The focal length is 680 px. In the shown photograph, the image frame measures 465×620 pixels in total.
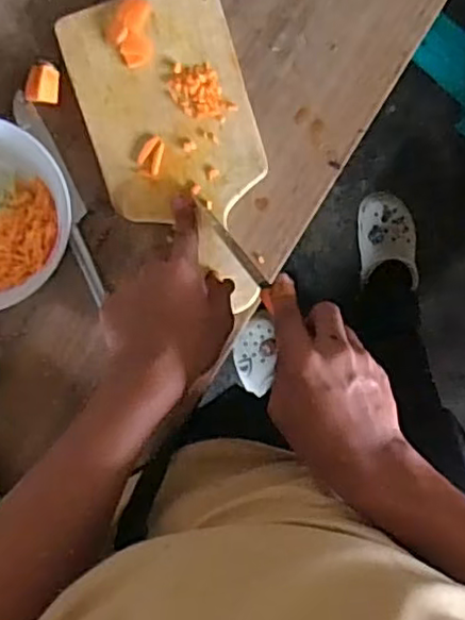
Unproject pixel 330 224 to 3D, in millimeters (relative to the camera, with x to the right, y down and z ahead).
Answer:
(197, -170, 1348)

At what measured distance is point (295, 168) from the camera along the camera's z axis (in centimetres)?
61.2

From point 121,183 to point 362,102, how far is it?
22.4cm

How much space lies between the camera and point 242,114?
23.44 inches

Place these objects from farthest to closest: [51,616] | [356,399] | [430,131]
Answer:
[430,131] > [356,399] > [51,616]

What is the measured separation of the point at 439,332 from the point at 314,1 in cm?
91.9

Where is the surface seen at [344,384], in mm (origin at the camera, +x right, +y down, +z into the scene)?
(78, 51, 464)

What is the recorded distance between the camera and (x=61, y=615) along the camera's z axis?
358 mm

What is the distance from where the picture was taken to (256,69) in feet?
1.982

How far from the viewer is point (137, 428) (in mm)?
472

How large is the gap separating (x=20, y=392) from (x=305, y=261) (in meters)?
0.834

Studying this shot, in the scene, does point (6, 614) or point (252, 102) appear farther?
point (252, 102)

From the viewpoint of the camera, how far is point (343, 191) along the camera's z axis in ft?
4.352

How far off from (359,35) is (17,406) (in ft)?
1.480

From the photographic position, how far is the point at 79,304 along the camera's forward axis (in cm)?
63.0

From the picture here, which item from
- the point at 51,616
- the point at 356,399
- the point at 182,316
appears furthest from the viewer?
the point at 182,316

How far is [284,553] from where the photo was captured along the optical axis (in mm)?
342

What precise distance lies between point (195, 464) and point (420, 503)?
6.63 inches

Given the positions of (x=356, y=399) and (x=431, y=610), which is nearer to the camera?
(x=431, y=610)

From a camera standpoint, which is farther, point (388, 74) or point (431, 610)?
point (388, 74)

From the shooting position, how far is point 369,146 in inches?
51.21

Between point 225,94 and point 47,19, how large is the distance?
6.80 inches

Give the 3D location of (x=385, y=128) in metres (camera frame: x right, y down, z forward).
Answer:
(0.297, -0.351, 1.296)
